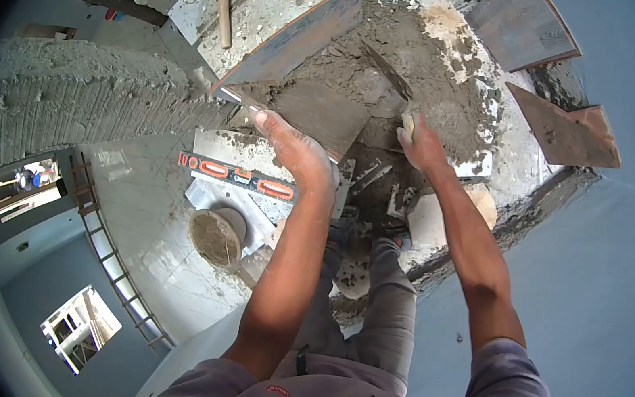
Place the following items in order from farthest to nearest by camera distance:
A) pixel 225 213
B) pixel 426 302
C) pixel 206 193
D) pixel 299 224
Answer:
pixel 206 193, pixel 225 213, pixel 426 302, pixel 299 224

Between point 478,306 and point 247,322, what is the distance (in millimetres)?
315

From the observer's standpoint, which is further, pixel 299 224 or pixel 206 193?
pixel 206 193

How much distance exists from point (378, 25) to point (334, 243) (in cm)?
83.8

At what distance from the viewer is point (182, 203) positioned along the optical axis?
2.993 m

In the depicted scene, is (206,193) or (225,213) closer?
(225,213)

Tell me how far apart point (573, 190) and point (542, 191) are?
171mm

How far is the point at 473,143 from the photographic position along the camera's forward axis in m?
0.611

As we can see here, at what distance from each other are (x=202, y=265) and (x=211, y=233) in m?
2.364

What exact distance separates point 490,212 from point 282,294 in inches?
31.23

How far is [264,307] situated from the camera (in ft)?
0.943

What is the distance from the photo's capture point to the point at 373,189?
0.957m

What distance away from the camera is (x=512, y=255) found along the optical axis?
66.0 centimetres

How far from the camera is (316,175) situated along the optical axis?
0.270 meters

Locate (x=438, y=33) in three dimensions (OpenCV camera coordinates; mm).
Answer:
(338, -486, 538)

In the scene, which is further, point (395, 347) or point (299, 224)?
point (395, 347)

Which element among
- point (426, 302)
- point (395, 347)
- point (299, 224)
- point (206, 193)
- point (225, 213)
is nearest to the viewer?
point (299, 224)

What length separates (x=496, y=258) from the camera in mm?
282

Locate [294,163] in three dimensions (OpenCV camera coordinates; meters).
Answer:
(-0.025, -0.038, 0.268)

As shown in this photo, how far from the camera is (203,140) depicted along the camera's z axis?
855 millimetres

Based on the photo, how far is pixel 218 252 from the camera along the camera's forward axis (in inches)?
41.19

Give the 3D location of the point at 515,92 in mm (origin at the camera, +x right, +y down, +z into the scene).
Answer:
(746, -418, 660)

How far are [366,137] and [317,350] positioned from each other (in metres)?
0.555
